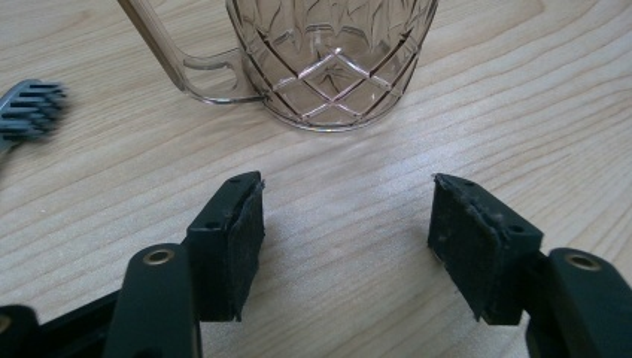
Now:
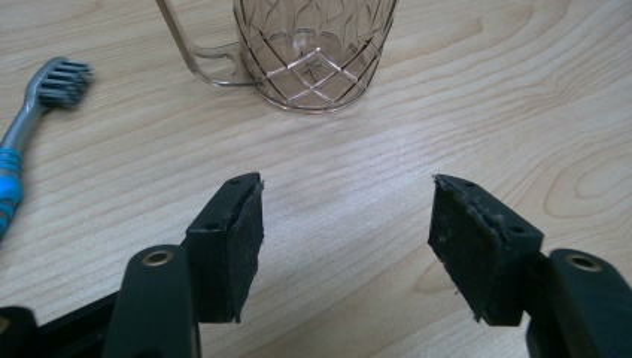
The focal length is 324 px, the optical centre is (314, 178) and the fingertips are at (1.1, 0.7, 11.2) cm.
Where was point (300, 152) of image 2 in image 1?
[319, 186]
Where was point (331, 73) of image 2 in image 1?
[357, 81]
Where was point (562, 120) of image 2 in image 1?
out of view
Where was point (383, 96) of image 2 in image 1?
[424, 103]
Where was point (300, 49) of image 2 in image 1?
[316, 51]
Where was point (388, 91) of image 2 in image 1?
[429, 97]
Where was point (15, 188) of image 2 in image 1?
out of view
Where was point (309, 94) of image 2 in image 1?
[329, 109]
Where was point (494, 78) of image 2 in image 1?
[567, 70]
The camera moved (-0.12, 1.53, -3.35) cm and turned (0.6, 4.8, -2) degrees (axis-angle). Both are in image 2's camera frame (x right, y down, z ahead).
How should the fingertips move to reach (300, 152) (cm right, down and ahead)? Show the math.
In image 1: (319, 186)
Lens distortion: small
With the camera's turn undone = (319, 186) rotated by (-0.6, -4.8, 2) degrees = (291, 189)
Parallax in y = 189 - 152 = 37 px
Pixels from centre = 189 - 178 = 11 px
Depth = (focal length × move down - pixels from centre × move ahead) / parallax = (324 × 1.53 - 11 × (-3.35)) / 37 = (495.72 - (-36.85)) / 37 = 532.57 / 37 = 14.4 cm
Right of the camera = (x - centre x) × depth / focal length = (300 - 314) × 14.4 / 324 = -0.6 cm
Down from the camera = (y - centre y) × depth / focal length = (152 - 178) × 14.4 / 324 = -1.2 cm
Offset = (right, down, depth) - fingertips = (-0.6, -1.2, 14.4) - (1.1, 0.7, 11.2) = (-1.7, -1.9, 3.2) cm
If I closed now, would that point be between the fingertips? no
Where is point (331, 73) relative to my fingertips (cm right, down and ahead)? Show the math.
In image 1: (357, 81)
Lens distortion: small
With the camera's turn undone = (357, 81) rotated by (-0.6, -4.8, 2) degrees = (333, 87)
Parallax in y = 87 - 73 = 14 px
Pixels from centre = 87 - 178 = -91 px
Depth = (focal length × move down - pixels from centre × move ahead) / parallax = (324 × 1.53 - (-91) × (-3.35)) / 14 = (495.72 - 304.85) / 14 = 190.87 / 14 = 13.6 cm
Right of the camera = (x - centre x) × depth / focal length = (331 - 314) × 13.6 / 324 = 0.7 cm
Down from the camera = (y - centre y) × depth / focal length = (73 - 178) × 13.6 / 324 = -4.4 cm
Offset = (right, down, depth) - fingertips = (0.7, -4.4, 13.6) - (1.1, 0.7, 11.2) = (-0.4, -5.1, 2.4) cm
If I closed now, would that point be between the fingertips? no
